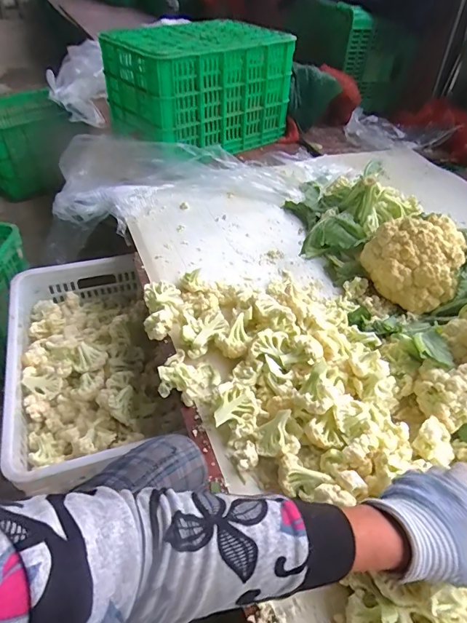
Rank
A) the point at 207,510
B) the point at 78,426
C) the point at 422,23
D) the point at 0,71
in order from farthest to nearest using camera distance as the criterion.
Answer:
the point at 0,71 > the point at 422,23 > the point at 78,426 > the point at 207,510

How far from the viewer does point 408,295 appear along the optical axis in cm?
74.2

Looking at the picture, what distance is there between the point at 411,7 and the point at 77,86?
1.033 metres

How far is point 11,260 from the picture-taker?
3.332 feet

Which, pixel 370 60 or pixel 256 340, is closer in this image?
pixel 256 340

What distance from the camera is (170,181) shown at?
1068mm

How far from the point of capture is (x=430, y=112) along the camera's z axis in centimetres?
121.9

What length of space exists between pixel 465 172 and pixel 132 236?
0.925 meters

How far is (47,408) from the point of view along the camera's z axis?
2.471 ft

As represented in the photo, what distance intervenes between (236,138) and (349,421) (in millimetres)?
931

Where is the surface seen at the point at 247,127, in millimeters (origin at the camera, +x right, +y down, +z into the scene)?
(41, -535, 1190)

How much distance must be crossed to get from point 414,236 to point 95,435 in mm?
652

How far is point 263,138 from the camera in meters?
1.245

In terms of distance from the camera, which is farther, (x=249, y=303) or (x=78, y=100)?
(x=78, y=100)

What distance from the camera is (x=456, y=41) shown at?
111.1cm

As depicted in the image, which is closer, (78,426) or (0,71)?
(78,426)

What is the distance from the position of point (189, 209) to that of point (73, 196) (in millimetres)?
266

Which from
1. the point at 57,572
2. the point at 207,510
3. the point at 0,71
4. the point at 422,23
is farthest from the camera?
the point at 0,71

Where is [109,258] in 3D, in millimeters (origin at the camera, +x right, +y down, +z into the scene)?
(-292, -124, 967)

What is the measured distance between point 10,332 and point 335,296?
635 mm

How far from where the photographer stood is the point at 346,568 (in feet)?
1.093

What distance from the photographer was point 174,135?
1.098m

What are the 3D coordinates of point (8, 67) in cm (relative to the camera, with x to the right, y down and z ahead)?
(-115.1, -124.8, 210.0)
